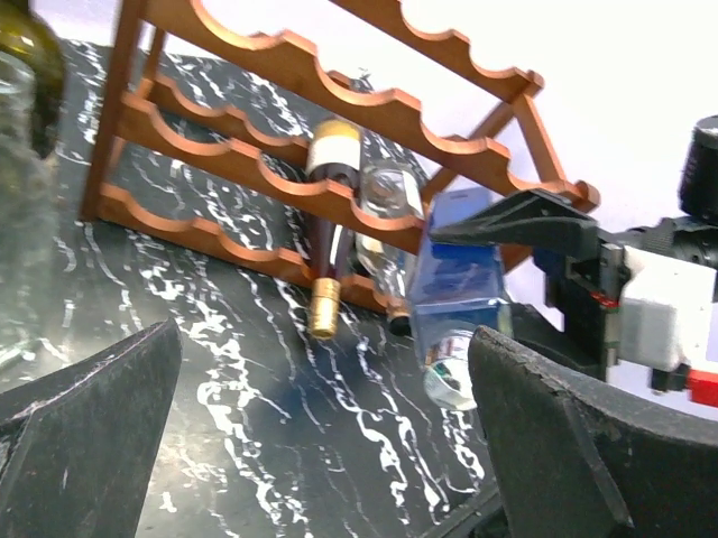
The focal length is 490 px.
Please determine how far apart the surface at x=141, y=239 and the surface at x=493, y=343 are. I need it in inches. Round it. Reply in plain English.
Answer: It comes to 18 inches.
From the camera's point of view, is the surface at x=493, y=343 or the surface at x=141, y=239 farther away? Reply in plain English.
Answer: I'd go with the surface at x=141, y=239.
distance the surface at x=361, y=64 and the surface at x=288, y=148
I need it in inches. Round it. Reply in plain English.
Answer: It comes to 16 inches.
